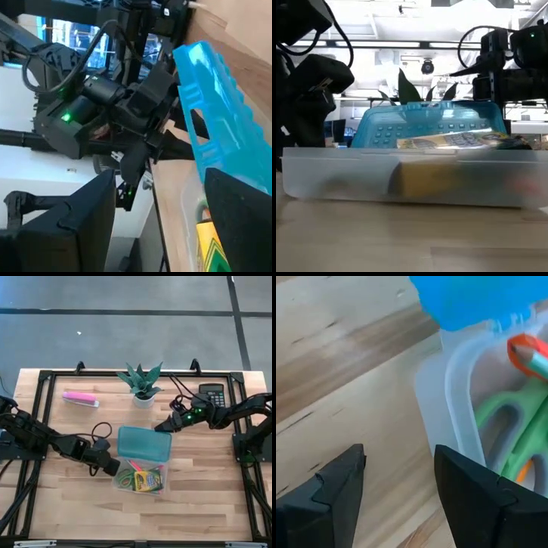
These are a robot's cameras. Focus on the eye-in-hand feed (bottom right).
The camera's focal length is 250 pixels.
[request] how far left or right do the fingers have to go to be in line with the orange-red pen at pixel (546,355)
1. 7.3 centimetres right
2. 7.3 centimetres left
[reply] 1
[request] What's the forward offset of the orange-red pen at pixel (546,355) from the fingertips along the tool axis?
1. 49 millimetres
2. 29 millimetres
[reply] 2
